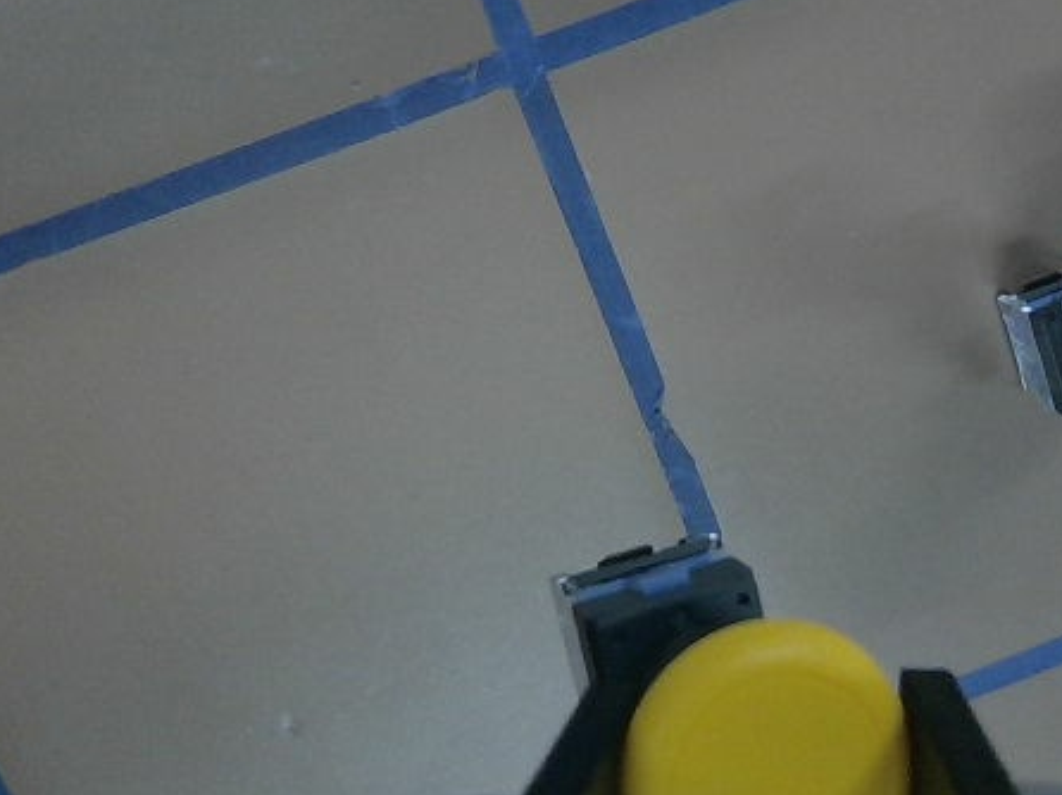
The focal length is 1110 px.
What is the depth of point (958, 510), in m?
0.35
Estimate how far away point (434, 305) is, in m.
0.32
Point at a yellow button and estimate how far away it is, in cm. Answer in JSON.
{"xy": [765, 741], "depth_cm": 13.9}
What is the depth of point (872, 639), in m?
0.36
